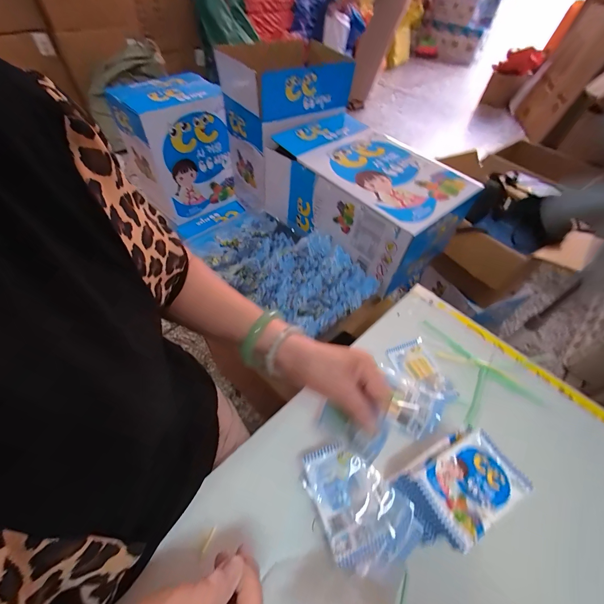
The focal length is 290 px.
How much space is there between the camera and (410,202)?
64.4cm

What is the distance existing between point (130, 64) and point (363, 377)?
2740 millimetres

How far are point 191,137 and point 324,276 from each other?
61.7cm

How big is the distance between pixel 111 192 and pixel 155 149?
785mm

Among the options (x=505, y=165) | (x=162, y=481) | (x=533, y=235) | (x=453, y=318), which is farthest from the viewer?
(x=505, y=165)

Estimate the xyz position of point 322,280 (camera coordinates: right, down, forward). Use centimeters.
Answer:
(5.0, -5.2, 69.4)

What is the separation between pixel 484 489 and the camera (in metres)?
0.30

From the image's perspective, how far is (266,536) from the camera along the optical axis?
32.1cm

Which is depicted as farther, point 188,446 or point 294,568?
point 188,446

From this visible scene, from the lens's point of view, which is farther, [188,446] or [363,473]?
[188,446]

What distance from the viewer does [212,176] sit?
1038mm

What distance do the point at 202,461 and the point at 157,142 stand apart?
0.89m

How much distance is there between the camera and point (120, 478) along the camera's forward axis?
1.230ft

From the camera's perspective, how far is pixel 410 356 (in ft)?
1.51

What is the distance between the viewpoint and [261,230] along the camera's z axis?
2.761ft

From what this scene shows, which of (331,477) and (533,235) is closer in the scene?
(331,477)

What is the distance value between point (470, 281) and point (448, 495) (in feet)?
3.00

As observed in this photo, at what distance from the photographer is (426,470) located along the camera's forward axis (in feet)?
1.00

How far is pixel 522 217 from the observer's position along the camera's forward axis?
102.9 centimetres

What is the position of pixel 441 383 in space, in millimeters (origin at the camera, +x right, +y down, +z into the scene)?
(210, 123, 434)

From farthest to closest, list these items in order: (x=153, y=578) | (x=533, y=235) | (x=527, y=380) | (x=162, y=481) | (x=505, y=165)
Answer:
(x=505, y=165) → (x=533, y=235) → (x=527, y=380) → (x=162, y=481) → (x=153, y=578)

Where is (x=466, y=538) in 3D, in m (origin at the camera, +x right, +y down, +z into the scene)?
(0.154, 0.222, 0.271)

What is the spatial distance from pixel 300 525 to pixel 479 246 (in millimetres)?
1011
